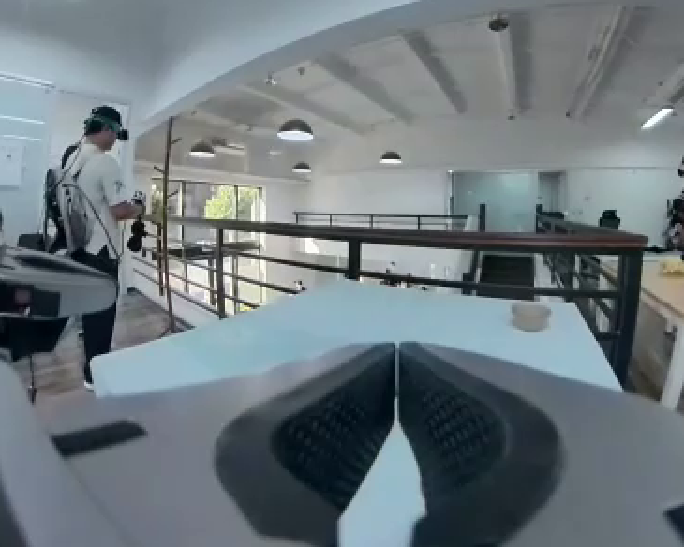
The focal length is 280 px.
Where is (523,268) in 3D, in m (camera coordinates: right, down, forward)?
(4.062, 0.049, 5.663)

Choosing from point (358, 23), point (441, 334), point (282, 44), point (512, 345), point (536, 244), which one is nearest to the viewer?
point (512, 345)

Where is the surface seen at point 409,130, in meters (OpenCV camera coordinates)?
(1.517, -3.320, 5.901)

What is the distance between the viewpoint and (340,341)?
2.467 feet

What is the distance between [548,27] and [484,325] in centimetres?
415.1

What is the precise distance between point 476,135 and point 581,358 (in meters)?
6.12

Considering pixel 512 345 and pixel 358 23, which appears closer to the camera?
pixel 512 345

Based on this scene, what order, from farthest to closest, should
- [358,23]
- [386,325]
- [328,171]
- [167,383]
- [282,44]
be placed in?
[328,171] → [282,44] → [358,23] → [386,325] → [167,383]

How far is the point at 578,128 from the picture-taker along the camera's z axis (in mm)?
4031

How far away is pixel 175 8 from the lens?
2.48m

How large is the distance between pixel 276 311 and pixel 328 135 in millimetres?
6551

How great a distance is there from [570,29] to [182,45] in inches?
191.44

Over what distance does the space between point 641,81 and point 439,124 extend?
13.997ft

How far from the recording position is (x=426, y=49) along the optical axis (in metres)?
3.41

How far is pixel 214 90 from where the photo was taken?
2.19 meters

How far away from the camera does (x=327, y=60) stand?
12.444ft

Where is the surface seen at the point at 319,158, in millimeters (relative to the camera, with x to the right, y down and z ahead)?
(-624, -2813, 6690)

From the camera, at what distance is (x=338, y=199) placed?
676.1cm

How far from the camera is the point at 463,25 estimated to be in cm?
267.2

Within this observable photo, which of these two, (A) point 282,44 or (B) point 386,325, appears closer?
(B) point 386,325

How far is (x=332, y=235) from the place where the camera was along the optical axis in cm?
152.0

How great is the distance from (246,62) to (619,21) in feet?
12.90

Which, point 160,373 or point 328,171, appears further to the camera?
point 328,171
